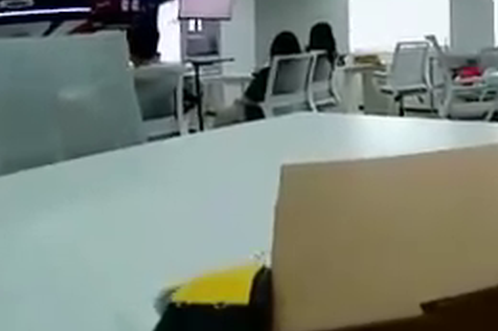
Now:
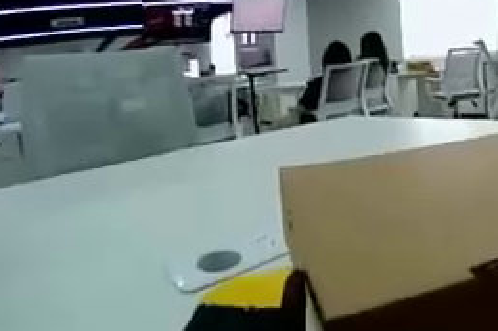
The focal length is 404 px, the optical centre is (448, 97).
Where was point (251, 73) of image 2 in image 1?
[197, 62]
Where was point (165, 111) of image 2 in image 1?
[112, 103]
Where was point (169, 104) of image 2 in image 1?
[116, 94]
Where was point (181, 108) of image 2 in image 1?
[127, 99]
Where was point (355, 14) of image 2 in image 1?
[304, 4]
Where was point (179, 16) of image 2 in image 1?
out of view
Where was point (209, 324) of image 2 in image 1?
on the gripper
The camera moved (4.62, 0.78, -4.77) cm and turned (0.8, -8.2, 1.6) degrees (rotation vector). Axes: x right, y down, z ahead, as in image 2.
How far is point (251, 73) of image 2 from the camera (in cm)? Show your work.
In image 1: (197, 62)
Lens distortion: too large to triangulate
Estimated depth ≈ 320.5 cm
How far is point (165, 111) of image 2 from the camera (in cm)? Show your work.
In image 1: (112, 103)
Lens distortion: too large to triangulate
Estimated depth ≈ 75.8 cm
